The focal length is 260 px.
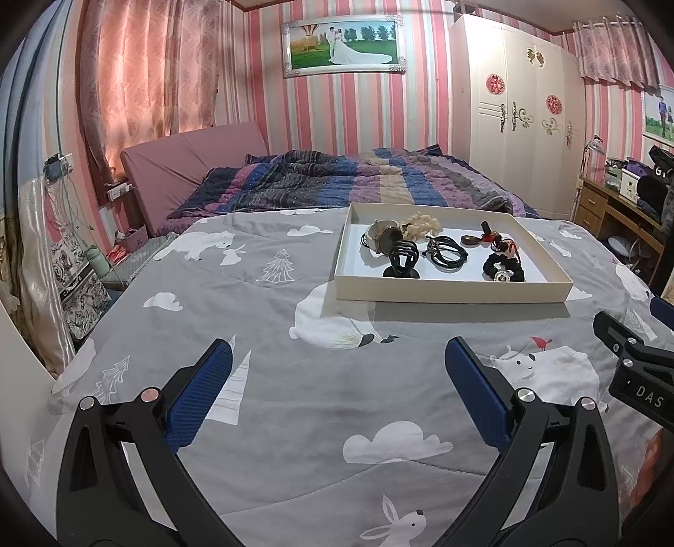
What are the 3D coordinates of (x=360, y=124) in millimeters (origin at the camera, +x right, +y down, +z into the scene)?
(264, -1620, 2616)

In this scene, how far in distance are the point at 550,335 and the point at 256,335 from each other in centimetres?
33.6

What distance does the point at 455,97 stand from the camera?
2162 mm

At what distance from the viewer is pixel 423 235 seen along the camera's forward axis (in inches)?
16.10

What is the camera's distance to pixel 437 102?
233.5cm

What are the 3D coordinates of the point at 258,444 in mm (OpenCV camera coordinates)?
(-60, 135, 159)

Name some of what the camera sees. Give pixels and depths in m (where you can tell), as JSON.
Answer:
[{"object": "grey animal-print cover", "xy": [274, 303], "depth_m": 0.300}, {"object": "striped quilt", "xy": [337, 177], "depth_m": 1.657}, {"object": "shallow cream tray", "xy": [451, 290], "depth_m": 0.272}, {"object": "black scrunchie", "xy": [504, 269]}, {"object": "brown pendant", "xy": [470, 240], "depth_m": 0.394}, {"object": "watch", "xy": [381, 238], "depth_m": 0.358}]

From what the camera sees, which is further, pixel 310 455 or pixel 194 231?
pixel 194 231

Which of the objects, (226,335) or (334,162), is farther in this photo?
(334,162)

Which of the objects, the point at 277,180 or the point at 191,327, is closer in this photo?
the point at 191,327

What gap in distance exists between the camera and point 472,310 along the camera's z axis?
271mm

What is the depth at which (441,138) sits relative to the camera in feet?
8.452

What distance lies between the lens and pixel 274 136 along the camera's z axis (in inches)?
109.37

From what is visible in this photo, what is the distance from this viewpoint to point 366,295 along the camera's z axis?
29.2 cm

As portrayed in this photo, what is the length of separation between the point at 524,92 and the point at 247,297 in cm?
293.1

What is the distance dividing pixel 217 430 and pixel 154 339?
0.149 meters

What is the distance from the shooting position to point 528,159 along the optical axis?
1966 mm

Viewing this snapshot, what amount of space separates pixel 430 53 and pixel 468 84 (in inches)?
28.30
